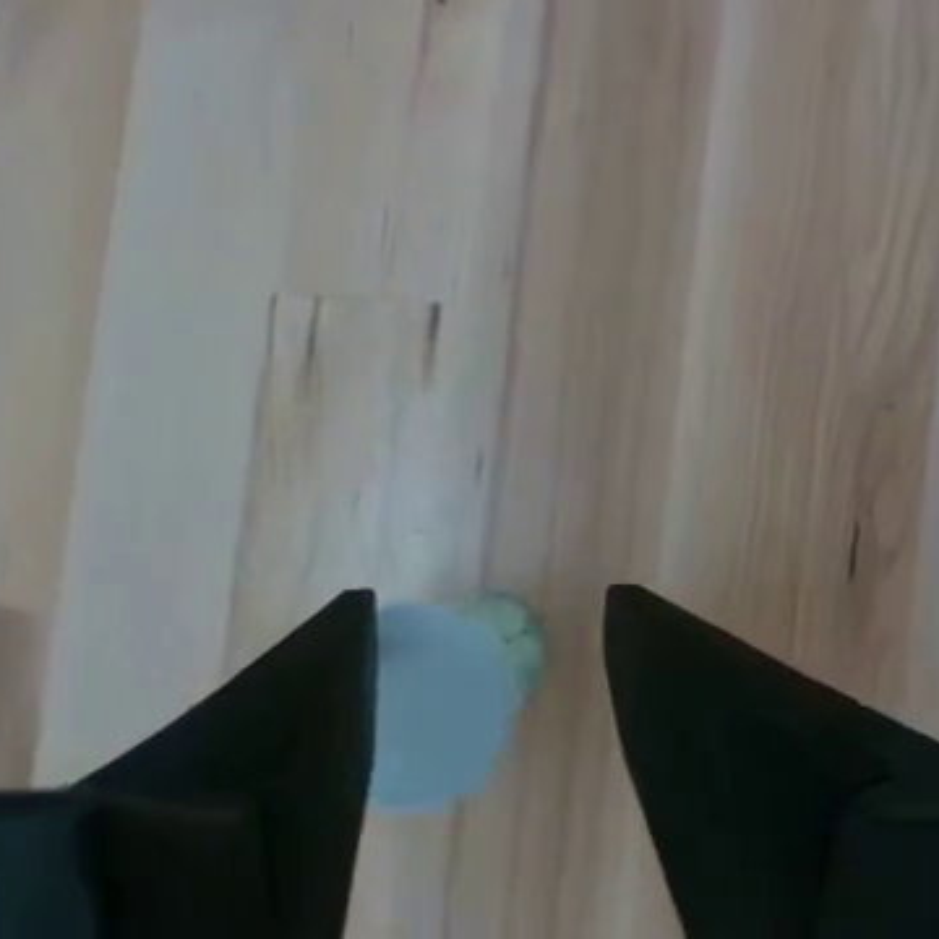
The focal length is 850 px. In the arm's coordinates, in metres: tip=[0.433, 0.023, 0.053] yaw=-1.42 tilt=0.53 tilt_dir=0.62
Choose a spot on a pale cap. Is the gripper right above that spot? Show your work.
Pale cap: pixel (442, 705)
Where the gripper would land: (487, 625)
Error right in the picture ≈ -0.005 m
Error up in the picture ≈ -0.009 m
Picture right, in the arm's axes = (cos(yaw), sin(yaw)) = (cos(-1.42), sin(-1.42)) = (0.150, -0.989)
Picture up, in the arm's axes = (-sin(yaw), cos(yaw)) = (0.989, 0.150)
Move = error right * picture right + error up * picture up = -0.005 * (0.150, -0.989) + (-0.009) * (0.989, 0.150) = (-0.010, 0.004) m
New position = tip + move = (0.433, 0.023) + (-0.010, 0.004) = (0.423, 0.027) m
Length of the move = sqrt((-0.010)^2 + 0.004^2) = 0.011 m
Lined up (within 0.02 m)? 0.011 < 0.02, so yes
